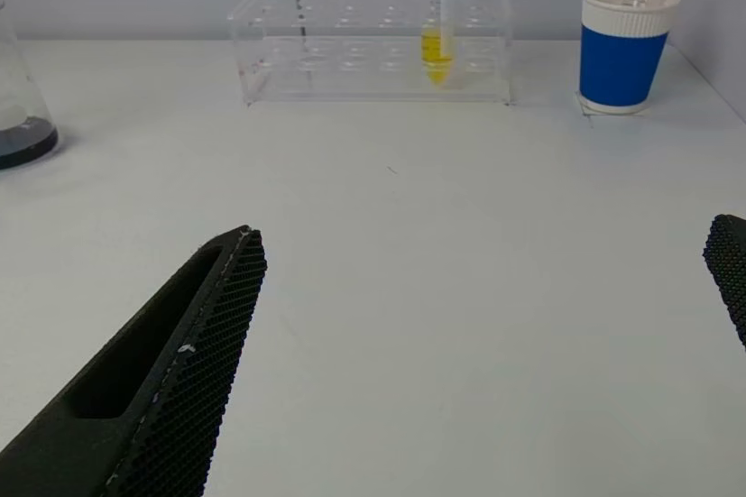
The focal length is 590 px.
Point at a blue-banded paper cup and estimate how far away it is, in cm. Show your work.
Pixel: (626, 32)
Opposite edges: (627, 112), (630, 5)
Apparent size = √((630 - 627)² + (112 - 5)²) = 107 px
True size ≈ 8.9 cm
Depth = focal length × true size / apparent size = 590 × 8.9 / 107 = 49.1 cm
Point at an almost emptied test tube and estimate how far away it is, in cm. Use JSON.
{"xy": [437, 36], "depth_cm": 49.4}
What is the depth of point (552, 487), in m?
0.234
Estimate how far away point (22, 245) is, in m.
0.357
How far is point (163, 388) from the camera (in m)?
0.082
